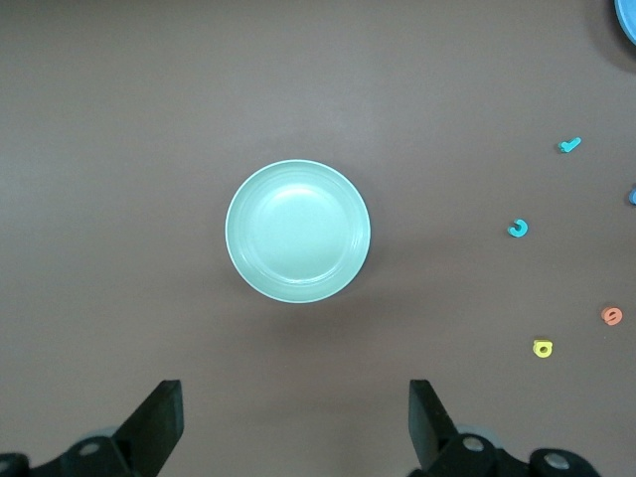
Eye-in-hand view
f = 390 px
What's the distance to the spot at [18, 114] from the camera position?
52.8 centimetres
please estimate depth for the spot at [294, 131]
53.0 centimetres
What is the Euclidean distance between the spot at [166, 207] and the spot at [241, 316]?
19.2 centimetres
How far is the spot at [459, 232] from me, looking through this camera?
54.9 centimetres
